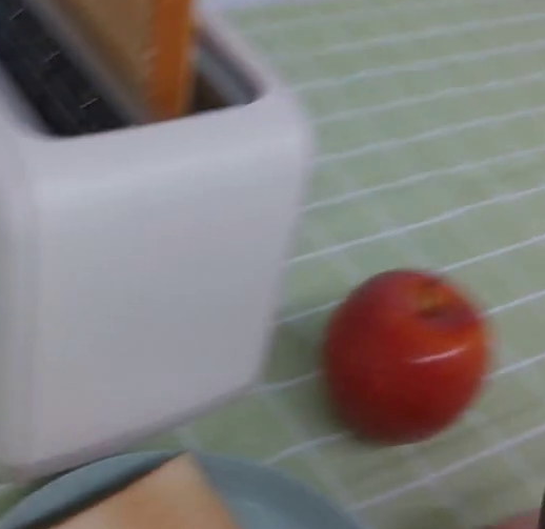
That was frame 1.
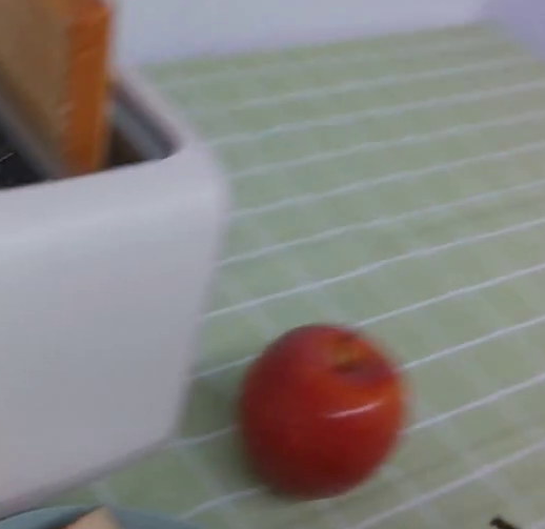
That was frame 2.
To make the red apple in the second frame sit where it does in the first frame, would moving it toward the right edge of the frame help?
Yes.
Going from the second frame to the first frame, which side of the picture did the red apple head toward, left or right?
Right.
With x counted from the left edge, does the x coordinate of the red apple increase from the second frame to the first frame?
Yes.
